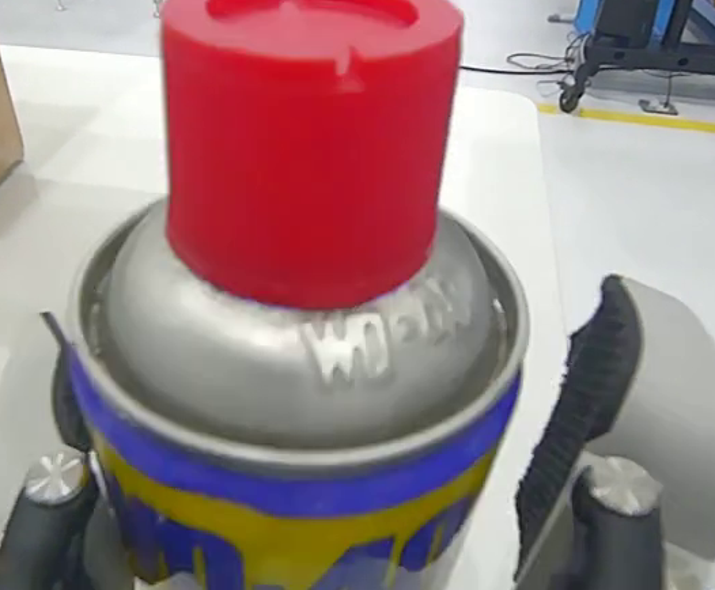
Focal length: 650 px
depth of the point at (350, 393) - 0.08 metres
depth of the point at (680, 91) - 2.59 metres
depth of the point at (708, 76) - 2.67 metres
